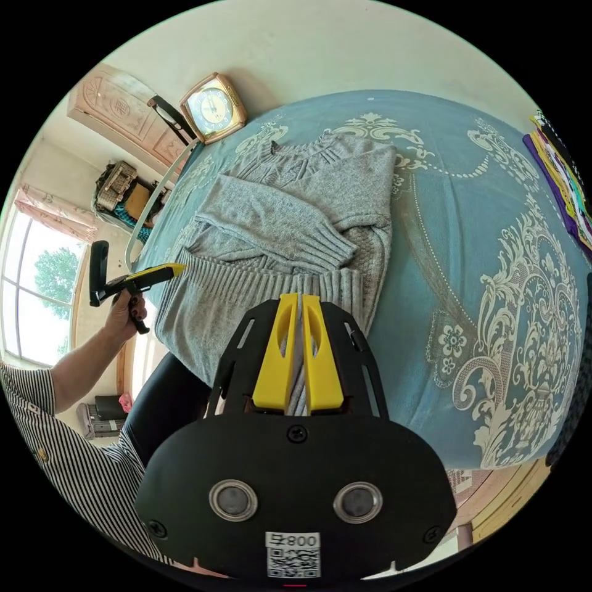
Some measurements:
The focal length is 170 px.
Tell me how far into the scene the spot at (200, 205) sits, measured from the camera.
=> The distance between the camera and the spot at (200, 205) comes out to 46.3 cm.
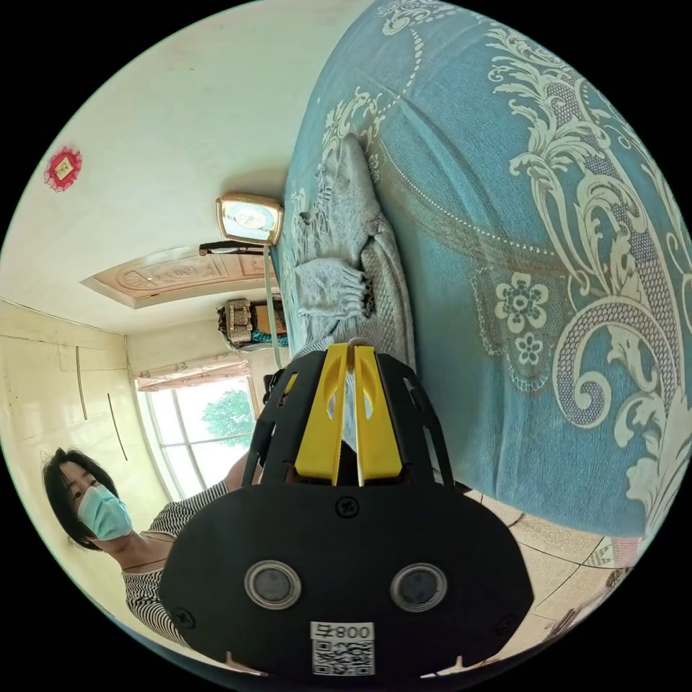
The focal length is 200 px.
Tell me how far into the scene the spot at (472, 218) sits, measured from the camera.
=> The distance between the camera and the spot at (472, 218) comes out to 11.1 cm.
